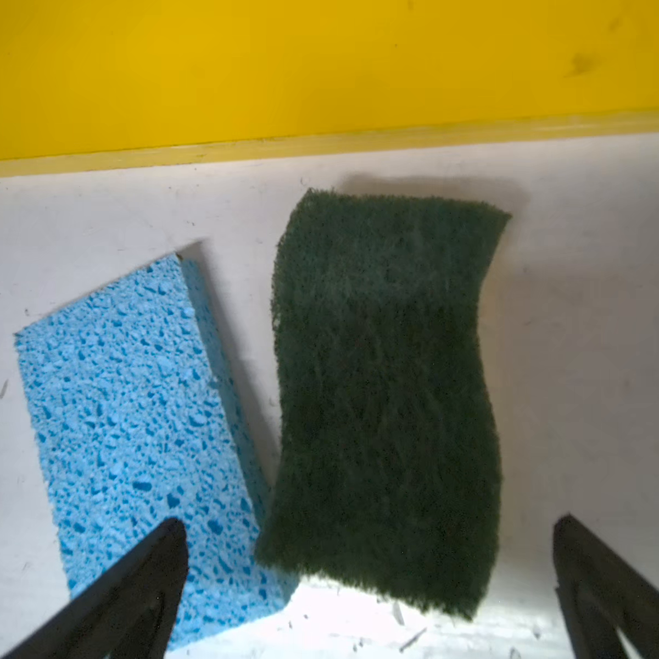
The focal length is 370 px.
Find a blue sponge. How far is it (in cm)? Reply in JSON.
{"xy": [147, 451], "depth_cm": 12.9}
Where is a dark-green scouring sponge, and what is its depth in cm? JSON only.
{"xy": [385, 509], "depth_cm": 10.6}
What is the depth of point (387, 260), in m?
0.114
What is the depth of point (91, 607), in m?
0.066
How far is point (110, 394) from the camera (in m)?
0.134
